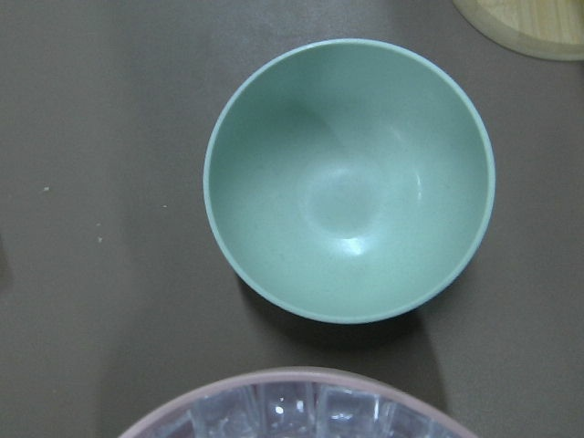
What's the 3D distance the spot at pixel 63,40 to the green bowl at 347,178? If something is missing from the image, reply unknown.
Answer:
around 211 millimeters
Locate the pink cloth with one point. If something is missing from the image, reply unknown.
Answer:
unknown
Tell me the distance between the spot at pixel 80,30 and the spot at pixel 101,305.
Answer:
around 182 millimeters
